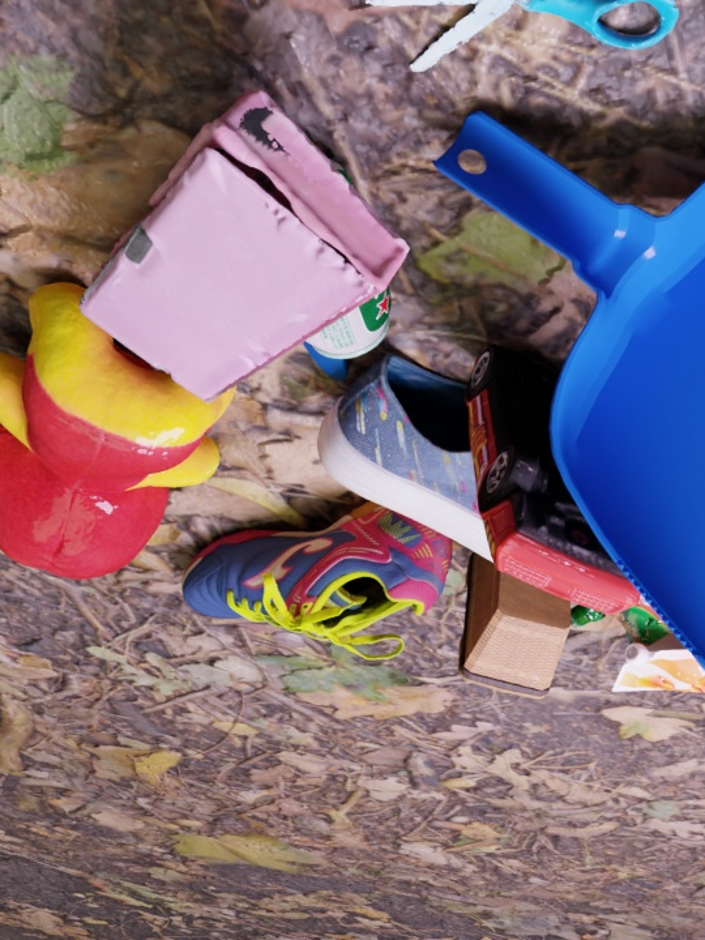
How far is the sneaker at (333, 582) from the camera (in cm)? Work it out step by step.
Edges: (210, 544), (434, 604)
Physical size across the line of sight ≈ 16.1 cm
Size in the image = √((434 − 210)² + (604 − 544)²) = 232 px
Focal length ≈ 1200 px
Distance = focal length × physical size / size in the image = 1200 × 16.1 / 232 = 83.3 cm
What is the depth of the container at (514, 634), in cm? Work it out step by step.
Edges: (523, 582), (487, 686)
Physical size across the line of sight ≈ 7.3 cm
Size in the image = √((523 − 487)² + (686 − 582)²) = 110 px
Distance = focal length × physical size / size in the image = 1200 × 7.3 / 110 = 79.6 cm
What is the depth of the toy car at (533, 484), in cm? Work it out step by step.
Edges: (493, 346), (591, 609)
Physical size across the line of sight ≈ 14.1 cm
Size in the image = √((591 − 493)² + (609 − 346)²) = 281 px
Distance = focal length × physical size / size in the image = 1200 × 14.1 / 281 = 60.2 cm
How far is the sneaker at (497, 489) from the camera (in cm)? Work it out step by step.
Edges: (321, 427), (642, 599)
Physical size across the line of sight ≈ 21.2 cm
Size in the image = √((642 − 321)² + (599 − 427)²) = 364 px
Distance = focal length × physical size / size in the image = 1200 × 21.2 / 364 = 69.9 cm
